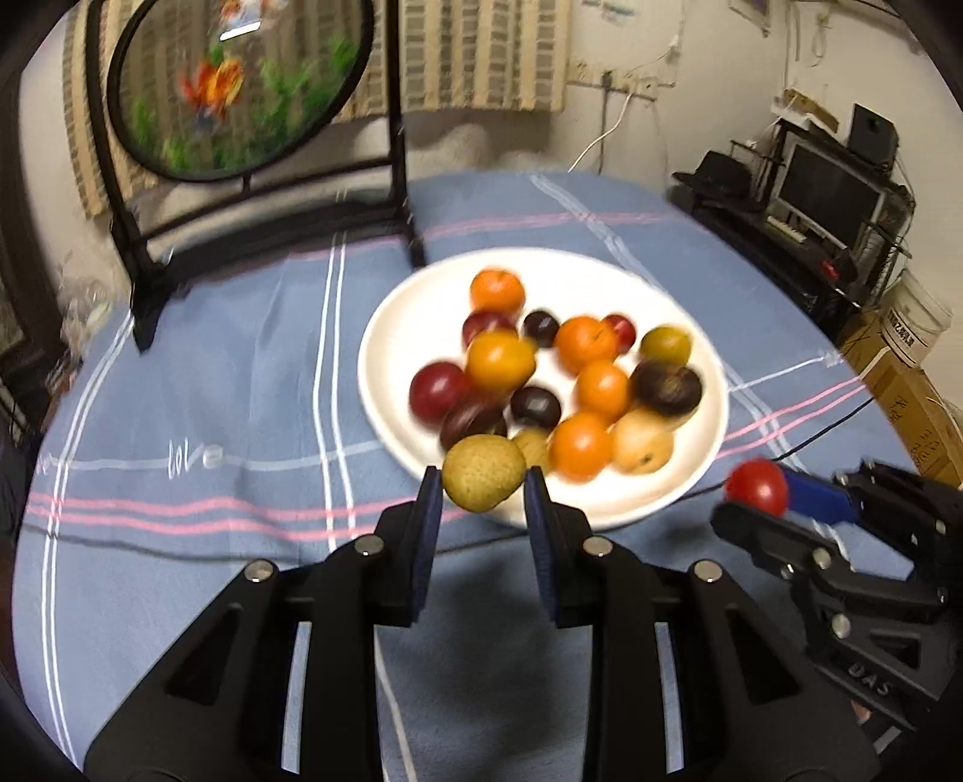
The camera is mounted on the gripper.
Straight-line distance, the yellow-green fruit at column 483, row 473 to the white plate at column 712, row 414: 18.1 centimetres.
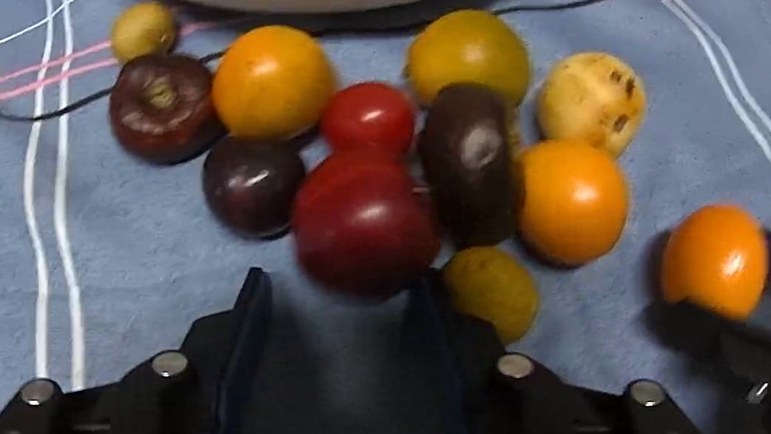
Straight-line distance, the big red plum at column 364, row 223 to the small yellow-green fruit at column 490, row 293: 3.7 centimetres.
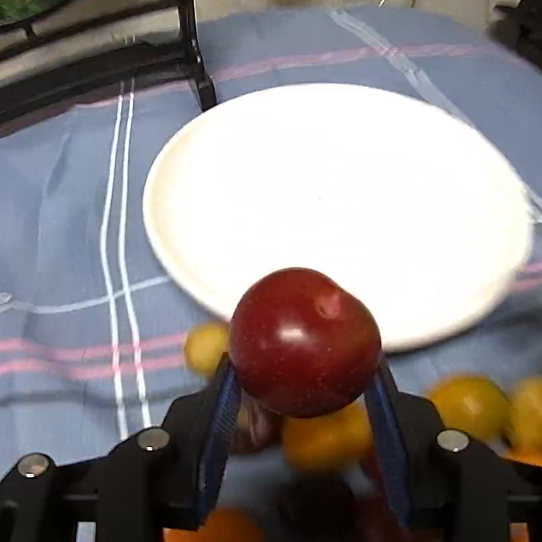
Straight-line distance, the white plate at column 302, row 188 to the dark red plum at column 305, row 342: 20.8 centimetres.
